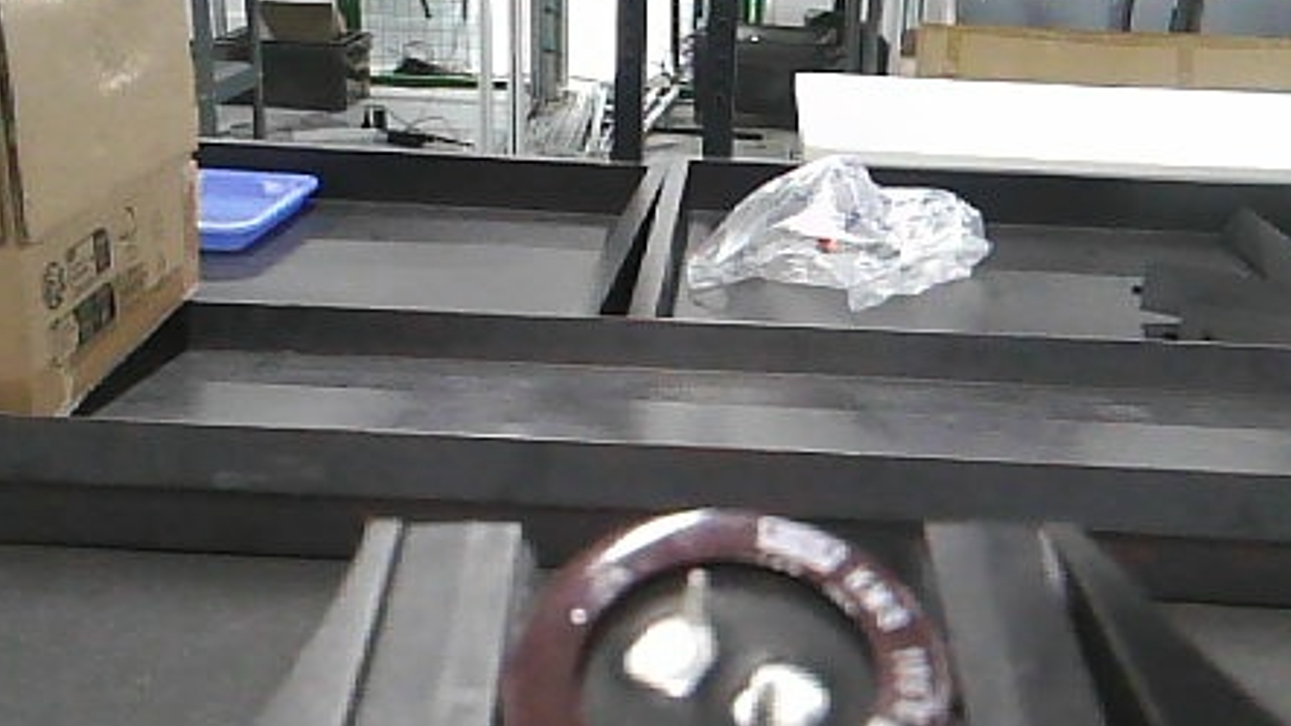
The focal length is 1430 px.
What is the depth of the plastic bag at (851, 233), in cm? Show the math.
True size: about 29.6 cm
Edges: (729, 218), (989, 252)
Size in pixels = sqrt((989 - 729)^2 + (252 - 218)^2) = 262 px
Distance from the camera = focal length * true size / size in pixels = 1430 * 29.6 / 262 = 161.6 cm
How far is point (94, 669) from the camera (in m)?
0.68
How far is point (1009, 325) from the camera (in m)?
1.43
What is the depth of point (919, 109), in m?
2.22
